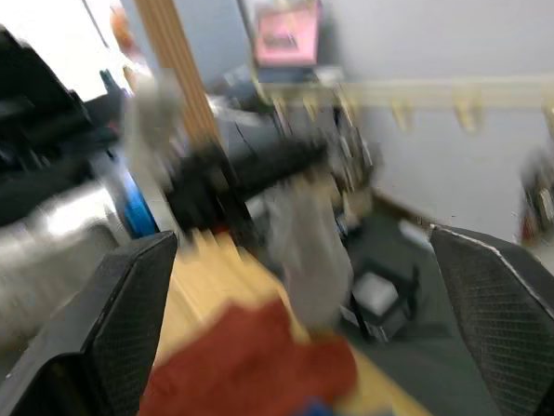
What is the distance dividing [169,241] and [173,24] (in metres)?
0.462

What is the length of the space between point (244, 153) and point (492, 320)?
0.167 meters

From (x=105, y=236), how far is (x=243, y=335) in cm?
22.4

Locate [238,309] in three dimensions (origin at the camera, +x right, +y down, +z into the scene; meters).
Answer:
(-0.044, 0.116, 0.415)

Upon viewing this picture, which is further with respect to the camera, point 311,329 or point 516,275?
point 311,329

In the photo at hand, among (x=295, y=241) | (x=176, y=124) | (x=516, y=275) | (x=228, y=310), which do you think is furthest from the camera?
(x=228, y=310)

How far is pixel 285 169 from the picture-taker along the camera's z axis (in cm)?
21.6

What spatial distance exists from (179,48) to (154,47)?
0.036 metres

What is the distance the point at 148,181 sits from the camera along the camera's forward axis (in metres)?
0.191

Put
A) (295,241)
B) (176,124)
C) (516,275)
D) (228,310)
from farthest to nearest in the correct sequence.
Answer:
(228,310), (295,241), (176,124), (516,275)

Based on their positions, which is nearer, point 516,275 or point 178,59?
point 516,275

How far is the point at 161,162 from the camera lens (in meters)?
0.193

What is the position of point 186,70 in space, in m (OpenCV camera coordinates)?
(-0.125, -0.189, 0.490)

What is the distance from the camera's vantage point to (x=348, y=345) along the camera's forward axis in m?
0.341

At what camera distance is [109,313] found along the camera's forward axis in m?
0.064

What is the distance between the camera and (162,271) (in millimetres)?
93

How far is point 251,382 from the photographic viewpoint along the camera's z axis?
337 mm

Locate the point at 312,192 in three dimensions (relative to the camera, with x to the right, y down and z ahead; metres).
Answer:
(0.025, -0.011, 0.252)

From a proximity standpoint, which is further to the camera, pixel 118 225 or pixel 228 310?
pixel 228 310

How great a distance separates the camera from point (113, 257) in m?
0.079

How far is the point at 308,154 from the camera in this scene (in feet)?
0.726

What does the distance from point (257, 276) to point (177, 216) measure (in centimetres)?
27.5

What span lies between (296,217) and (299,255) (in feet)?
0.172
